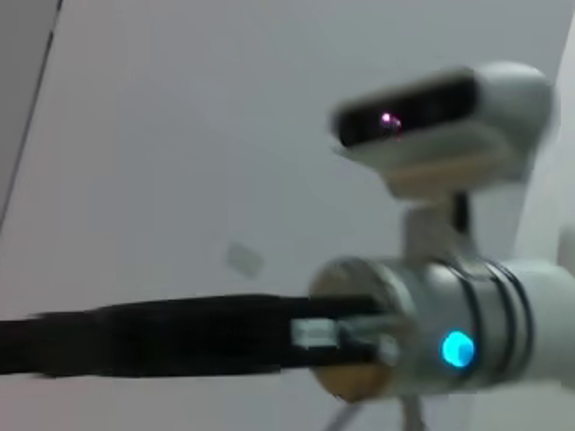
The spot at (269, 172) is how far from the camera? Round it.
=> 86 centimetres
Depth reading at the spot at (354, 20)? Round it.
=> 87 centimetres
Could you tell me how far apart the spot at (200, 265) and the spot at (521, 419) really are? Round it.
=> 187 centimetres
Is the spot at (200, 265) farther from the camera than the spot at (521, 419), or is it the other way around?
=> The spot at (521, 419)
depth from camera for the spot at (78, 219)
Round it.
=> 88 centimetres
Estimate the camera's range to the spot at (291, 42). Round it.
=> 87 centimetres
